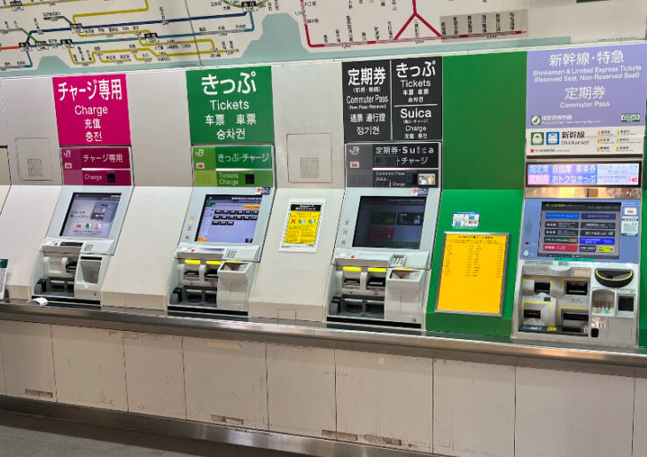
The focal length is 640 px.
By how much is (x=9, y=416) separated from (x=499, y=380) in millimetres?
3574

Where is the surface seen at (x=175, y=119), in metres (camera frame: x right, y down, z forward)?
(-0.97, -0.72, 4.31)

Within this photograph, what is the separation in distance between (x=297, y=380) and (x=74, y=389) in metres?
1.68

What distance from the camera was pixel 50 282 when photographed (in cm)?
451

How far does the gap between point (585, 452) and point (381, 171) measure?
1904 mm

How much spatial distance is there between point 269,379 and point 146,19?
253cm

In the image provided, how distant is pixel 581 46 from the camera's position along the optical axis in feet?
10.9

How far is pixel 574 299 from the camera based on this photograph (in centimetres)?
317

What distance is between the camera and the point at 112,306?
4202 millimetres

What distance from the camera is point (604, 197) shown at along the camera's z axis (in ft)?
10.8

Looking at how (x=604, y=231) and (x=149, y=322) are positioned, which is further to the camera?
(x=149, y=322)

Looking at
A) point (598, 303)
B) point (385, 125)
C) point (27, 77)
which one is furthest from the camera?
point (27, 77)

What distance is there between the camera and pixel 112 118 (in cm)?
450

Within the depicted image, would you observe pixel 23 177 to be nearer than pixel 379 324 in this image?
No

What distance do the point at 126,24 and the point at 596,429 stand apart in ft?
12.7

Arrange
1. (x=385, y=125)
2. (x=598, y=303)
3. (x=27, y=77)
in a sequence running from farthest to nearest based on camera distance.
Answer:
(x=27, y=77)
(x=385, y=125)
(x=598, y=303)

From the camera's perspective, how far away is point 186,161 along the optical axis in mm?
4326

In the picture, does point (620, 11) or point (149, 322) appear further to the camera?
point (149, 322)

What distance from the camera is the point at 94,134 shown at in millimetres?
4569

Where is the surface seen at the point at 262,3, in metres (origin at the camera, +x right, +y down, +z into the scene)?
(-0.37, -1.40, 4.07)

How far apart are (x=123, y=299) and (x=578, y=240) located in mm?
2795

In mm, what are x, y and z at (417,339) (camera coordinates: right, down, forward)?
(498, 584, 3307)

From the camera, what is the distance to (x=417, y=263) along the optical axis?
3506mm
